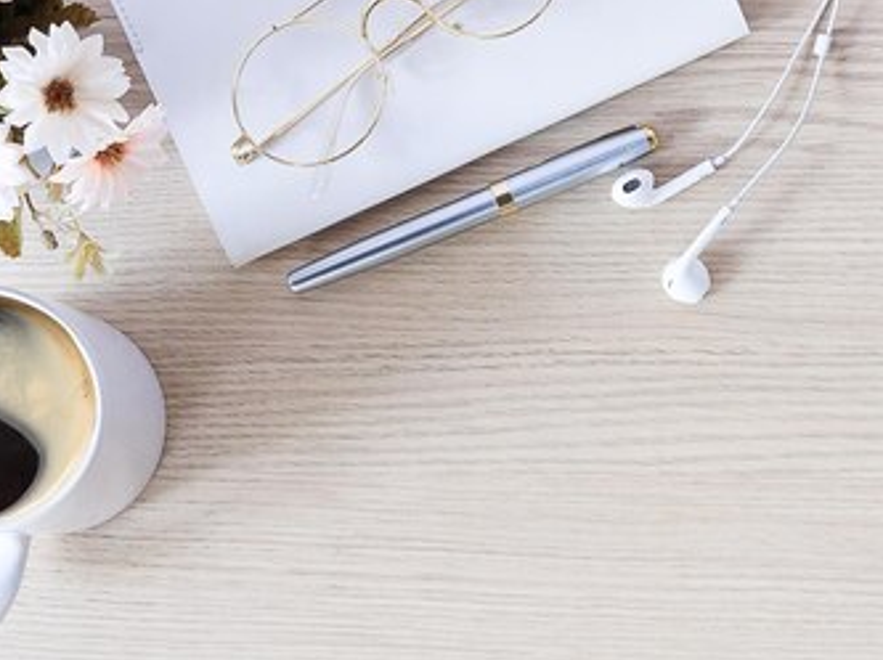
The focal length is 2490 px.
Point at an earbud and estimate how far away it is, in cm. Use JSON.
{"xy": [656, 194], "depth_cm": 86.4}
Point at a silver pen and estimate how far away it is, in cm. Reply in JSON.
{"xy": [478, 208], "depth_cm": 85.8}
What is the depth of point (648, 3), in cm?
85.9
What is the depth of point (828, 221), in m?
0.869
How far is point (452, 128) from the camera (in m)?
0.863
